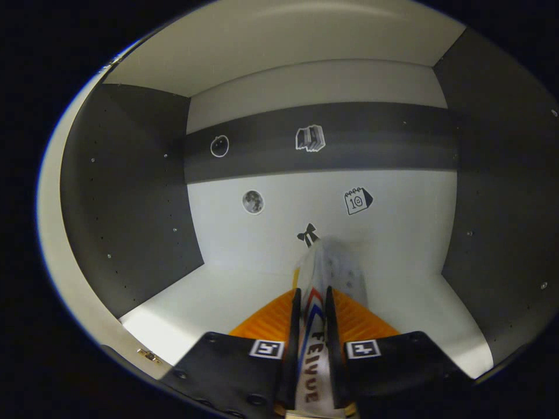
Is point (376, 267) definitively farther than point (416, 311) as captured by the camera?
Yes

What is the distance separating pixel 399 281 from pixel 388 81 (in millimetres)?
370

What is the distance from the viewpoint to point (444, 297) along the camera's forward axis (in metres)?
0.157

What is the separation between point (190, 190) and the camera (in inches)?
13.67

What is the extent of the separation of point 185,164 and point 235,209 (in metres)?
0.161

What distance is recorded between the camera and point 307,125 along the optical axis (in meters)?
0.245

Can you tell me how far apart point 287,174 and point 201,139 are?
0.196m

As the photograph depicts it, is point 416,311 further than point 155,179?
No

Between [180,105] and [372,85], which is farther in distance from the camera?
[180,105]

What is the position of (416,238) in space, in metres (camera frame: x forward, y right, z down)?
(0.219, 0.202, 0.050)

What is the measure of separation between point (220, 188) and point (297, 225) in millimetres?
155

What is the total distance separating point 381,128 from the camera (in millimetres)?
208

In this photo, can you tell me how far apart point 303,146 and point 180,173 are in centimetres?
25.0

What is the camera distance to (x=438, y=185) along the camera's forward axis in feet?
0.629

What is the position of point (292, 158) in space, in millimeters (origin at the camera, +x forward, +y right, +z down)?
(263, 17, -84)

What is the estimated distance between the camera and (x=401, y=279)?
0.236m

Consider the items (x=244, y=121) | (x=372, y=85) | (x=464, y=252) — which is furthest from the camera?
(x=244, y=121)

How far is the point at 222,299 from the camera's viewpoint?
0.251 metres

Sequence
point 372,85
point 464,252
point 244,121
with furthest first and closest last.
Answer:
1. point 244,121
2. point 372,85
3. point 464,252

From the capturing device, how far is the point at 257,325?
0.295 ft

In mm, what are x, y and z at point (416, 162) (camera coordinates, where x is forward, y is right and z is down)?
(199, 185, -78)

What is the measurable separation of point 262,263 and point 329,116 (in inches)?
11.61

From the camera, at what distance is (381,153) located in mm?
216
